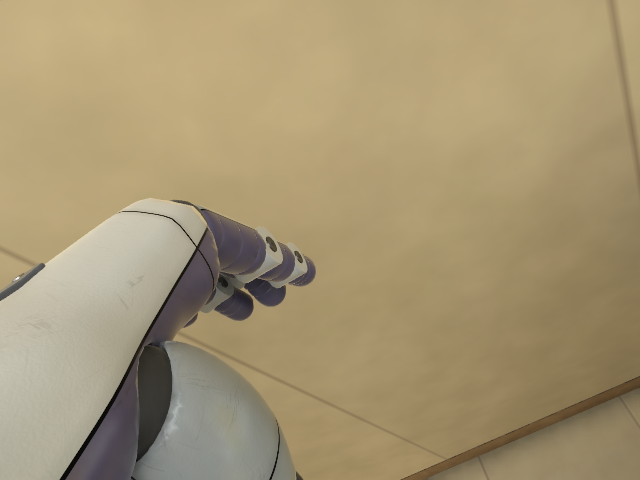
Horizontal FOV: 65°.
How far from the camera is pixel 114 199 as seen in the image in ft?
1.199

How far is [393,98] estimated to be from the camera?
0.356 metres

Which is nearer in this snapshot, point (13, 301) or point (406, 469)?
point (13, 301)

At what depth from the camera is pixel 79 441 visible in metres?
0.072

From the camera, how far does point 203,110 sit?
0.329 m

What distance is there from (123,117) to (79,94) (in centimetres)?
2.8

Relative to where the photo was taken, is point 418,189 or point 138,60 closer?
point 138,60

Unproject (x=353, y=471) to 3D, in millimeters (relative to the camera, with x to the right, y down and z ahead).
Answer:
(63, 437, 946)

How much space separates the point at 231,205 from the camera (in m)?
0.395

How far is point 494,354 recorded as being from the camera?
70.6cm

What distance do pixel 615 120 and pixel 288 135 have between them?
27.9 centimetres

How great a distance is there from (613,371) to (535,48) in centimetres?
72.1

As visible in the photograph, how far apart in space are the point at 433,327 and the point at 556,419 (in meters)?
0.555

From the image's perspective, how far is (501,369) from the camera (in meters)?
0.750

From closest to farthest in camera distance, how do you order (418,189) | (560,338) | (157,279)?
(157,279) < (418,189) < (560,338)

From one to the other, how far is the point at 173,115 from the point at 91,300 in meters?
0.259

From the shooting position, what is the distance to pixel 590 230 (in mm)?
533

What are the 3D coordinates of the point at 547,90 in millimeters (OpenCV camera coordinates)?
(173, -114, 381)

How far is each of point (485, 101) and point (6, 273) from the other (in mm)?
393

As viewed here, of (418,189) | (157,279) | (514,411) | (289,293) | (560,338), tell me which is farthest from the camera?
(514,411)

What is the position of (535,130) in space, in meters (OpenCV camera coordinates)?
(0.176, -0.089, 0.409)

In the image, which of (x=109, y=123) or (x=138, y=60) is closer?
(x=138, y=60)

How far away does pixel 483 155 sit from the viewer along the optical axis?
0.416 m
